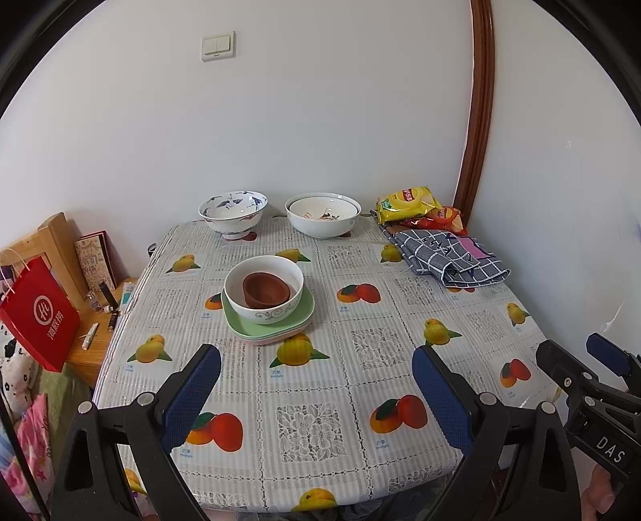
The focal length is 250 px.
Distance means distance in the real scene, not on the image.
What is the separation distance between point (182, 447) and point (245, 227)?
1.577ft

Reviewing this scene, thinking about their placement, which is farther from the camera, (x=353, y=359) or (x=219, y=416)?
(x=353, y=359)

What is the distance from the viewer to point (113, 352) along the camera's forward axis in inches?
12.18

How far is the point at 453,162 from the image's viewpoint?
0.69 m

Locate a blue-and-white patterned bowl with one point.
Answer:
[233, 212]

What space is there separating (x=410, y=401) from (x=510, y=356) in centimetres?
24.1

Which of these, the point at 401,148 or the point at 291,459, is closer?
the point at 291,459

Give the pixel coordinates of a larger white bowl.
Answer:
(322, 221)

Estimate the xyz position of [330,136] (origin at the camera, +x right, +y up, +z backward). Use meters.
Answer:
(0.040, 0.400, -0.609)

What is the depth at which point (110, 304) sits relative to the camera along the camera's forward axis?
58.6 cm

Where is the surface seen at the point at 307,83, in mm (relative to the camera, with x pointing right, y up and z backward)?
(-23, 517, -502)

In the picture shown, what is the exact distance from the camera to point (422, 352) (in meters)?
0.10

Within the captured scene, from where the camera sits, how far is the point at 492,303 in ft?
1.48

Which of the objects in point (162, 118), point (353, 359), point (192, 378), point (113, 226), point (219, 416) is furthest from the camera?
point (113, 226)

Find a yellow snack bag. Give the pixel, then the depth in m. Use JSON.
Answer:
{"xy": [407, 202], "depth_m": 0.636}

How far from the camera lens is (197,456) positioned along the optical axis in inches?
8.58

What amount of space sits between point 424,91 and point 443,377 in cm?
80.7

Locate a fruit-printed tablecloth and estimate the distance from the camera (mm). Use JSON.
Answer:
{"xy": [400, 341], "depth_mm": 380}

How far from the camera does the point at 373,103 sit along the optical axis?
1.824ft

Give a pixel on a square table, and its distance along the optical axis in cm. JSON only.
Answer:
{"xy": [320, 405], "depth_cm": 29.4}

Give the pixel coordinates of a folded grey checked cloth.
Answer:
(445, 256)

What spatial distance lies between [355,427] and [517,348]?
1.184 feet

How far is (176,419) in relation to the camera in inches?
2.61
